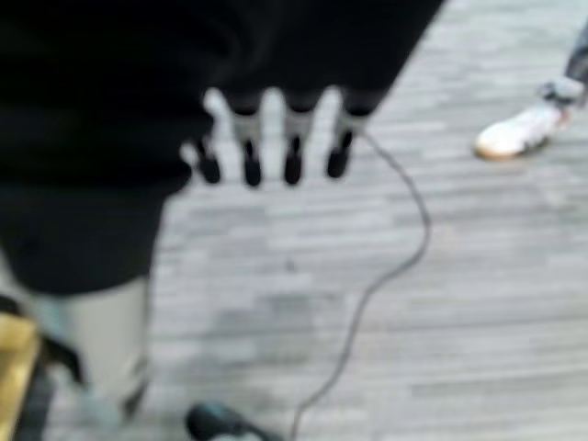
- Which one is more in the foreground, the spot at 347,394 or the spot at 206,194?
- The spot at 347,394 is in front.
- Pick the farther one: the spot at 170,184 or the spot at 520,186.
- The spot at 520,186 sits farther back.
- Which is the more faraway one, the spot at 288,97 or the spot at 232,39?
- I think the spot at 288,97.
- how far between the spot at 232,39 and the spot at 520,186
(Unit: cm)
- roughly 94.7 cm
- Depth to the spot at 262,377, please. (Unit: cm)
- That's 57.3 cm.
